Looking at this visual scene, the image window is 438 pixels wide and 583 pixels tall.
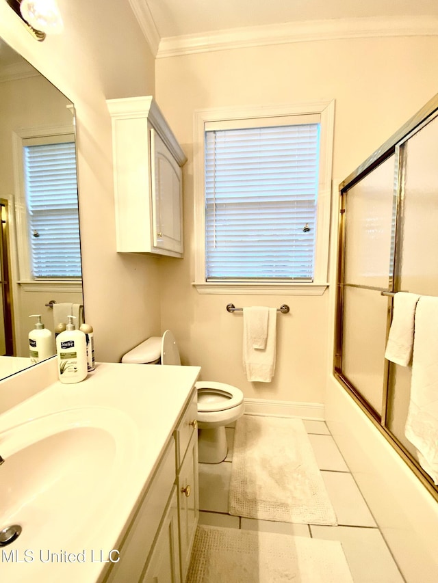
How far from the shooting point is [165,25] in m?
1.67

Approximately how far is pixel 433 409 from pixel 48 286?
4.74 feet

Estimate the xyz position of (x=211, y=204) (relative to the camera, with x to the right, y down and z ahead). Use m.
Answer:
(-0.06, -0.70, 1.94)

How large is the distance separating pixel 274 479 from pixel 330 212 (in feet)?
5.89

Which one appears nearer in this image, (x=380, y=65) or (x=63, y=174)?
(x=63, y=174)

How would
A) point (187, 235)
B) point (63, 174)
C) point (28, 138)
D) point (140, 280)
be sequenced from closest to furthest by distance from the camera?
point (28, 138) → point (63, 174) → point (140, 280) → point (187, 235)

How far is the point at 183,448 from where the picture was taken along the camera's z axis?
81 centimetres

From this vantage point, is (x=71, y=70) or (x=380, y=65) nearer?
(x=71, y=70)

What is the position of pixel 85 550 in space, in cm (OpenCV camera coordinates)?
(-20, 39, 36)

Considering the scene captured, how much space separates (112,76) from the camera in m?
1.28

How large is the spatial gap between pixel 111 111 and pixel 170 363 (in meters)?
1.43

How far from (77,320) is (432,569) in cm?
158

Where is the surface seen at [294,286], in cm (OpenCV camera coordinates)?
(58, -4, 186)

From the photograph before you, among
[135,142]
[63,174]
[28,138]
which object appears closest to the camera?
[28,138]

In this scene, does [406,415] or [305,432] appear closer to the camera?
[406,415]

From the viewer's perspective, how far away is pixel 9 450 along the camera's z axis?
1.89 ft

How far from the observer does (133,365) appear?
106cm

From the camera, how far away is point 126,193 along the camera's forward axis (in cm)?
128

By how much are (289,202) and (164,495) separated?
186 cm

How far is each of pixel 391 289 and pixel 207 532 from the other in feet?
4.76

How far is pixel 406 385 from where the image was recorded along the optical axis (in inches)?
43.7

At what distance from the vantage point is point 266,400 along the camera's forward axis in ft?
6.56

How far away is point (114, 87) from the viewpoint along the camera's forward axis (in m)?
1.30
